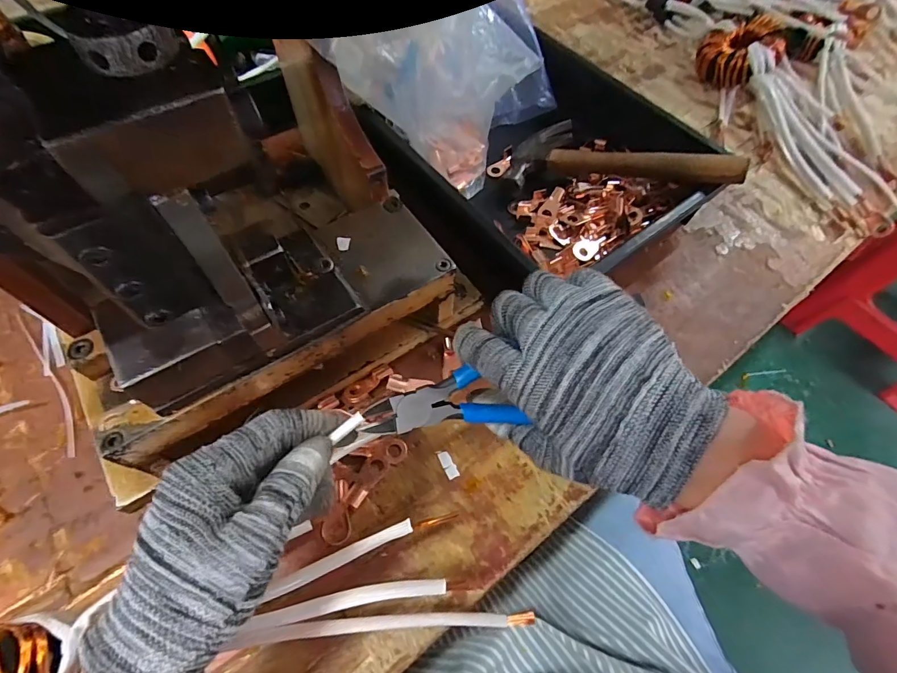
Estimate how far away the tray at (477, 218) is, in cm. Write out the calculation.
Edge pixels: (408, 209), (670, 115)
True size parallel to the image plane: about 27.5 cm
Size in the image = sqrt((670 - 408)^2 + (209 - 115)^2) = 278 px
Focal length: about 440 px
Depth = focal length * true size / size in the image = 440 * 27.5 / 278 = 43.5 cm
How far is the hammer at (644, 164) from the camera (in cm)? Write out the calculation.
Edge pixels: (512, 148), (749, 159)
True size parallel to the image plane: about 23.5 cm
Size in the image = sqrt((749 - 512)^2 + (159 - 148)^2) = 237 px
Depth = focal length * true size / size in the image = 440 * 23.5 / 237 = 43.6 cm
